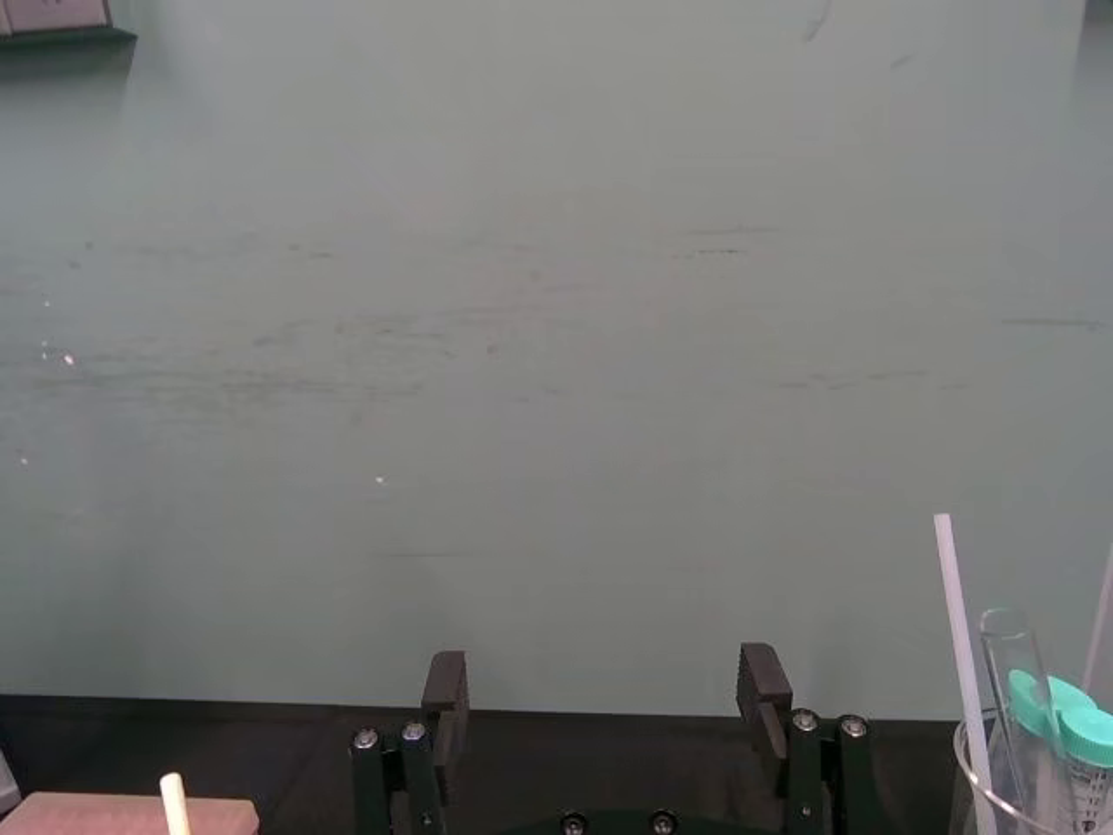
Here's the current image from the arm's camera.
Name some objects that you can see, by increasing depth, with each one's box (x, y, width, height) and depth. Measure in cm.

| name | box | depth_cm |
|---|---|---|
| clear glass test tube | [979, 609, 99, 226] | 26.6 |
| white plastic straw | [934, 513, 62, 322] | 30.2 |

